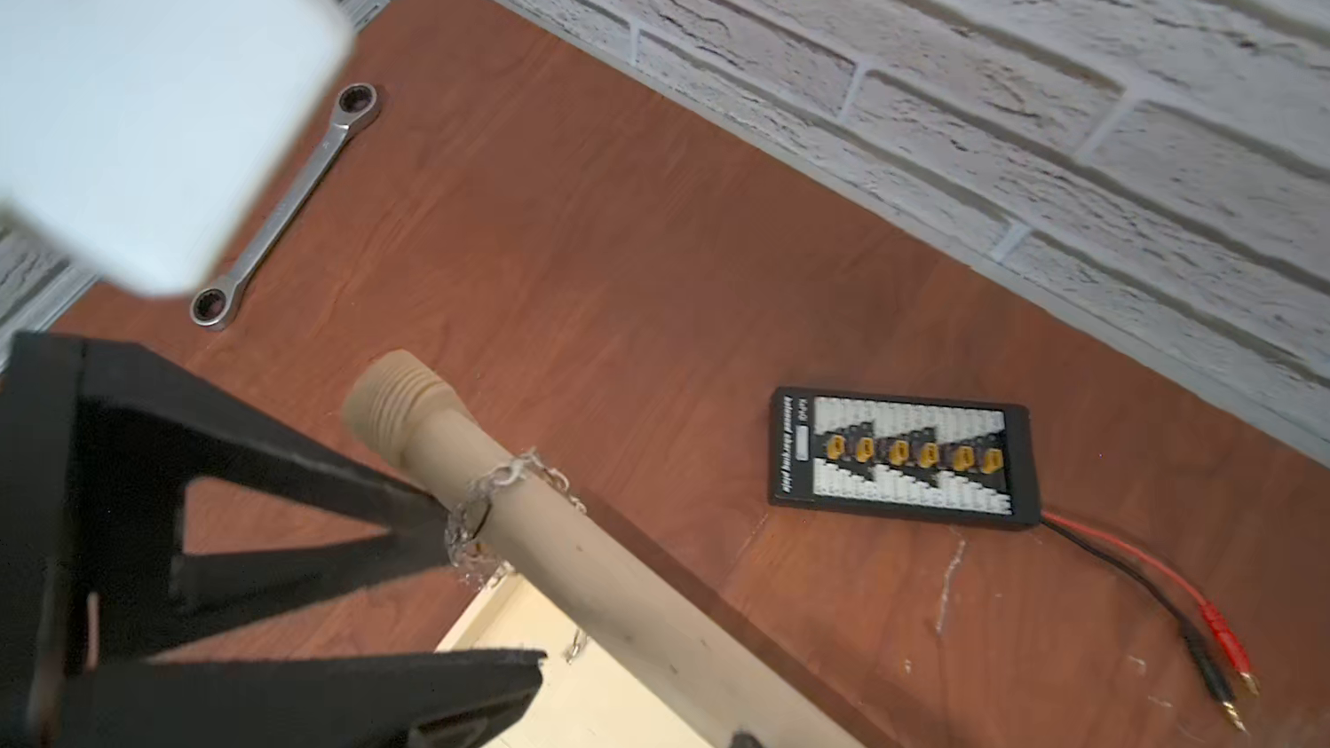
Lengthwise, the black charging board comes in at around 145 millimetres.
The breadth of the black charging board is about 69 millimetres.
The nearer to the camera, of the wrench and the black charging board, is the black charging board.
